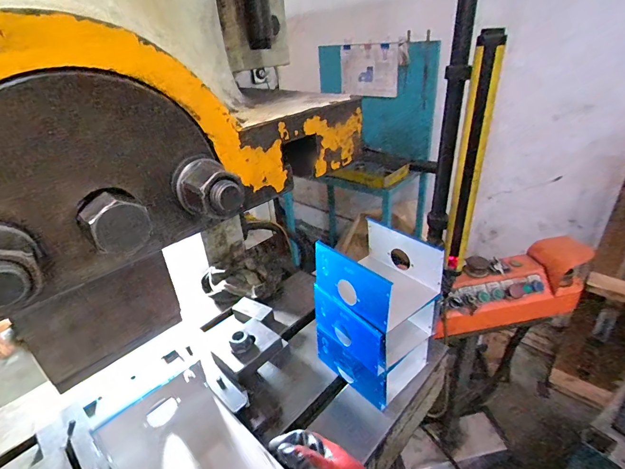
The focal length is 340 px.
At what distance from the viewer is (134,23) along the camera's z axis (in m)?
0.212

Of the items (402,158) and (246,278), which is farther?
(402,158)

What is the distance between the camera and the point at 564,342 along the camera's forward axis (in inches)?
65.90

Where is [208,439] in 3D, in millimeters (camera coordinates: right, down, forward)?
(-139, 274, 460)

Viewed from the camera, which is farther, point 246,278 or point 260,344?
point 246,278

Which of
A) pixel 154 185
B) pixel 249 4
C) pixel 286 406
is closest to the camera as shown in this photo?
pixel 154 185

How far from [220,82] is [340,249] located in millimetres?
1996

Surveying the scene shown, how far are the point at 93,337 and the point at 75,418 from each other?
0.193 meters

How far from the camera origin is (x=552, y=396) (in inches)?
58.88

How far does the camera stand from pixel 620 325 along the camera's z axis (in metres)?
1.509

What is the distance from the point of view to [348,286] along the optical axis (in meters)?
0.495

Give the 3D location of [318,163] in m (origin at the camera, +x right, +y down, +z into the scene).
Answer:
(0.006, -0.064, 0.308)

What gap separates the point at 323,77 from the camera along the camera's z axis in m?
1.734

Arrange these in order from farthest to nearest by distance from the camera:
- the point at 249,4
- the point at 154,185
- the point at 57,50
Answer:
the point at 249,4 > the point at 154,185 > the point at 57,50

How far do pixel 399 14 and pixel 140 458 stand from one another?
1582 mm

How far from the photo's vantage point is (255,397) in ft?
1.774

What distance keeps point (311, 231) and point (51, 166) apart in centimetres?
250.7

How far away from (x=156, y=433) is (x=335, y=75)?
165.1 centimetres

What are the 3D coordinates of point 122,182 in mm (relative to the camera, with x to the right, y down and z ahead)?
(-107, -30, 194)

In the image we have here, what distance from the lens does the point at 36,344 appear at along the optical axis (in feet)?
1.176

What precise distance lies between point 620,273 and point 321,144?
1.753 meters

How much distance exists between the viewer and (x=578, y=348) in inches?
65.21

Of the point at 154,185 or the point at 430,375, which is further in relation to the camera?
the point at 430,375
